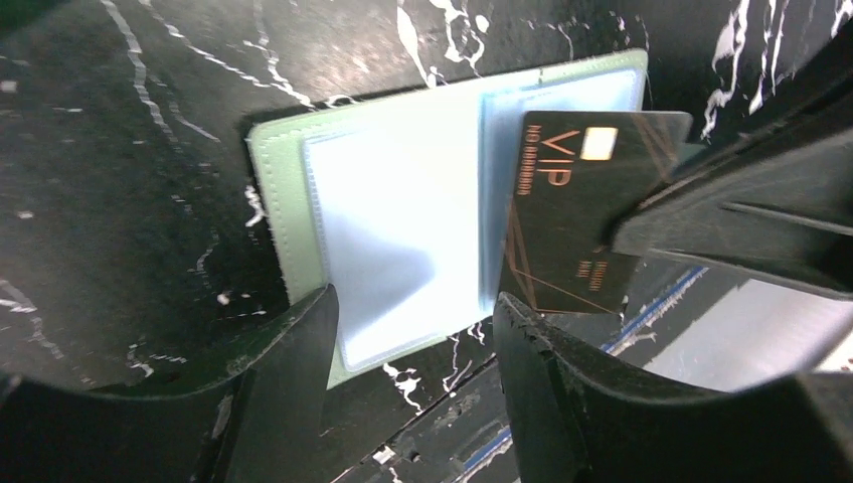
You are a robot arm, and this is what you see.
Input: How far does the hand need to go straight ahead to be even with the dark credit card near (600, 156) (mm)?
Output: 32 mm
Input: Where does the dark credit card sit, left or right, with respect to the gripper?
Output: right
